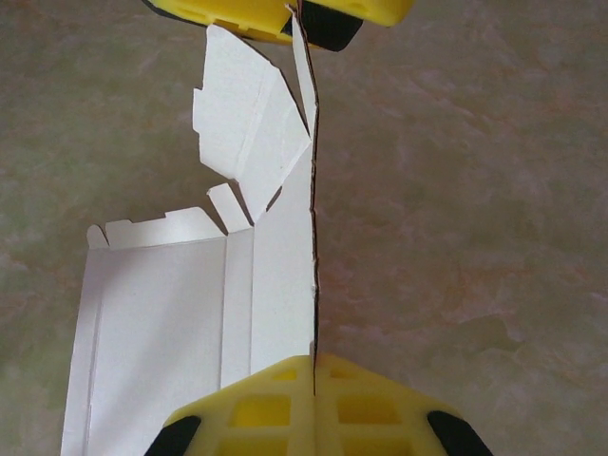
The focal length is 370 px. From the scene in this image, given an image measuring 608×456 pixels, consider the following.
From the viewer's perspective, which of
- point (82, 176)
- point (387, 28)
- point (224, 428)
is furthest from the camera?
point (387, 28)

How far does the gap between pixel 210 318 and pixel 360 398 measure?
0.805 feet

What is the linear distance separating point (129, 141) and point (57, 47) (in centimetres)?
18.7

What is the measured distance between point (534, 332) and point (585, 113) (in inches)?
8.83

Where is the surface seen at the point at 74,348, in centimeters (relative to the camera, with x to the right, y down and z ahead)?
(-20.3, 10.5, 32.1)

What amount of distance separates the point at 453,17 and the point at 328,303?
0.349 metres

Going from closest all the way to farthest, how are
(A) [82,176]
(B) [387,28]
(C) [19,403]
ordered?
(C) [19,403]
(A) [82,176]
(B) [387,28]

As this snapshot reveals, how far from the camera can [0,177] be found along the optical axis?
1.296 ft

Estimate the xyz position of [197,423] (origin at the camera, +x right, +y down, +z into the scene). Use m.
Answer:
(-0.018, 0.033, 0.061)

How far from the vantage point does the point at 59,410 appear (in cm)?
30.6

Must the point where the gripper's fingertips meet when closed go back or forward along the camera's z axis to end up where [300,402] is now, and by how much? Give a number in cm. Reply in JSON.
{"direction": "back", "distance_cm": 2.5}

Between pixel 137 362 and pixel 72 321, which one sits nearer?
pixel 137 362

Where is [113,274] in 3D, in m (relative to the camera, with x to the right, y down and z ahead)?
(-0.174, 0.041, 0.331)

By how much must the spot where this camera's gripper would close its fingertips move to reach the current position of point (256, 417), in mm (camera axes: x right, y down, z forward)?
(-11, 1, -21)

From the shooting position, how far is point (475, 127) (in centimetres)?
36.2

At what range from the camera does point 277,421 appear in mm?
72

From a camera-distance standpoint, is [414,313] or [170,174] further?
[170,174]

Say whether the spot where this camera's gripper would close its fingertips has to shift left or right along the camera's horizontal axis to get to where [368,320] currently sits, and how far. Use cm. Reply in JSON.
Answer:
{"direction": "right", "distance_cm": 5.0}

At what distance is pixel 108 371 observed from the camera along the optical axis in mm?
309

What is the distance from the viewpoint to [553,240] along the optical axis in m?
0.317

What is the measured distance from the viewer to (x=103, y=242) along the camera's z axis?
350 mm

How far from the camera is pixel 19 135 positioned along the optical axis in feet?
1.354

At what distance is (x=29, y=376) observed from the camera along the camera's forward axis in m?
0.318

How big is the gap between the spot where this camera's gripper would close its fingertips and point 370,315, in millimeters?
226

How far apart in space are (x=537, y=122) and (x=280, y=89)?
33.2 cm

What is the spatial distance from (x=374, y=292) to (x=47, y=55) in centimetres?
48.3
